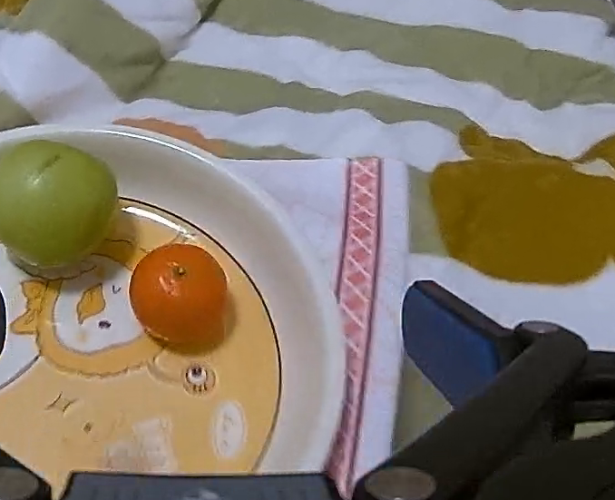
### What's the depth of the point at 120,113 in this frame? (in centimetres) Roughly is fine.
57 cm.

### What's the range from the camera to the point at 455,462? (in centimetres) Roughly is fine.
7 cm.

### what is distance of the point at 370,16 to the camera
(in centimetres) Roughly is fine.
70 cm.

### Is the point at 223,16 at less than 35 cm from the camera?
No.

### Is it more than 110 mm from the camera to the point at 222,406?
Yes.

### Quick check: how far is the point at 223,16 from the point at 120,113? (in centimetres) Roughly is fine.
18 cm.

